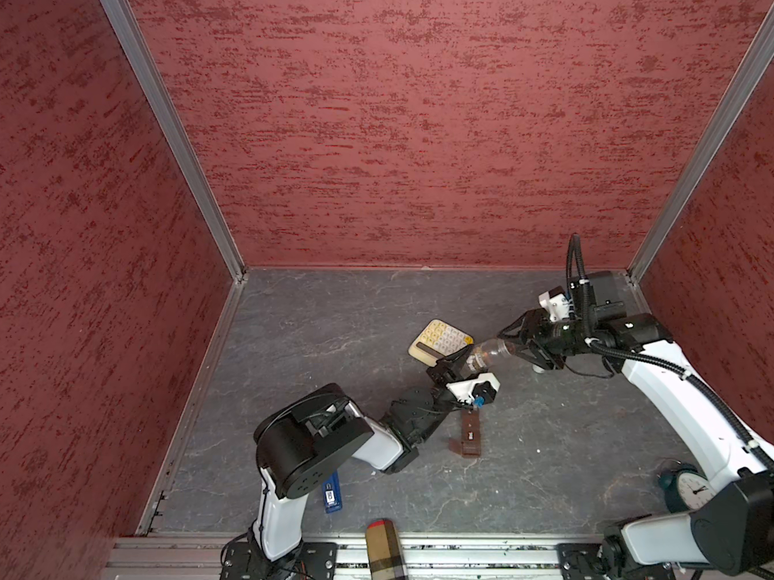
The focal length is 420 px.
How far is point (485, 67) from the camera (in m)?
0.825
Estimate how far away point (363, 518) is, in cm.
81.5
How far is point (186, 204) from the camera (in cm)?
101.2
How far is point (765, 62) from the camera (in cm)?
80.1
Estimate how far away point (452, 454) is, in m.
0.886
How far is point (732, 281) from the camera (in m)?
0.894
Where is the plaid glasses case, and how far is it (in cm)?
(389, 568), 72.6 cm
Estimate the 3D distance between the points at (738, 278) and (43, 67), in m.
1.301
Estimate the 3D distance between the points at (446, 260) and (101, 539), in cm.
99.5
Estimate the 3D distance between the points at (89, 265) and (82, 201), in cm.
10.7
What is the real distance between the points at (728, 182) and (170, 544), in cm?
136.6
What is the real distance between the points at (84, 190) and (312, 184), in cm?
46.6
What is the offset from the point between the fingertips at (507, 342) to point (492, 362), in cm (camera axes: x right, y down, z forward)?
-2.9, 3.9, 0.0
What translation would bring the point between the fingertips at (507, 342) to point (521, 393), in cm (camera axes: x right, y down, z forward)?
7.2, 13.7, 18.6
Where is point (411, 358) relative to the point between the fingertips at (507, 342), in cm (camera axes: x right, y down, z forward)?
-18.9, 6.1, 24.3
